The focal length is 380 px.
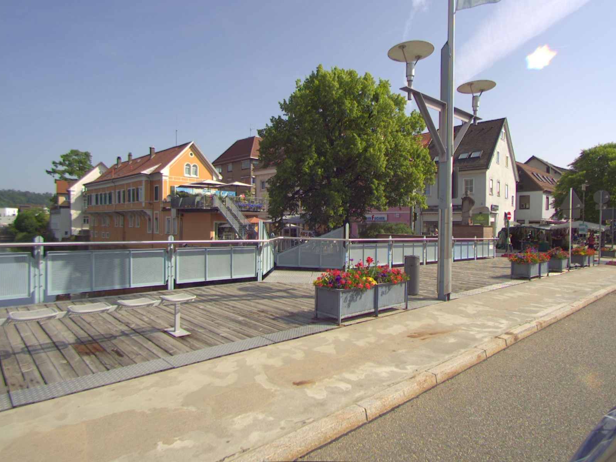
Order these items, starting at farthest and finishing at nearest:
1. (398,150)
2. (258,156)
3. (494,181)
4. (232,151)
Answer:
(232,151) > (494,181) > (258,156) > (398,150)

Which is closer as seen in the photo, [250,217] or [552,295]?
[552,295]

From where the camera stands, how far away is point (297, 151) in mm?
26313

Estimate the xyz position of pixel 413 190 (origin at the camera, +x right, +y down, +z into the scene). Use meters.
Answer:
(7.48, -2.75, 26.98)

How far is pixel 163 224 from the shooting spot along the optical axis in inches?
1803

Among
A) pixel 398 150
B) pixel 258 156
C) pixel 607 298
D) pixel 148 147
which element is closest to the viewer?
pixel 607 298

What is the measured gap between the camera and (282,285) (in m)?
8.69

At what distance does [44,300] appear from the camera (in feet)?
21.9

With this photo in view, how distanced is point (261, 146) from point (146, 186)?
1026 inches

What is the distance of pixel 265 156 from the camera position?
2829 cm

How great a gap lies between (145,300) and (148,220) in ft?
32.8

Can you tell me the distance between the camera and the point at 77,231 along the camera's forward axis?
7449cm

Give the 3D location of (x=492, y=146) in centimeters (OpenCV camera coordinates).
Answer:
(1839, -812, 3782)

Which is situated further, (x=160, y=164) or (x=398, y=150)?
(x=160, y=164)

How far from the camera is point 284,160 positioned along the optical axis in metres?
24.1

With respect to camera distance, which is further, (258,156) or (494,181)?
(494,181)

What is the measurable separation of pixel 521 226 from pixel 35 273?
44615 mm

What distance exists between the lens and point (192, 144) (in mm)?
48496

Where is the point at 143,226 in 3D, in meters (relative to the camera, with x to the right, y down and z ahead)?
(-21.45, -0.50, 49.82)

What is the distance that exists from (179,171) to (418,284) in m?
43.6

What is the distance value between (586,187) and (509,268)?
25388mm

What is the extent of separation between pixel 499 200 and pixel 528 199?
11.5m

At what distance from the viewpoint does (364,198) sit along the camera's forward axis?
84.9 feet
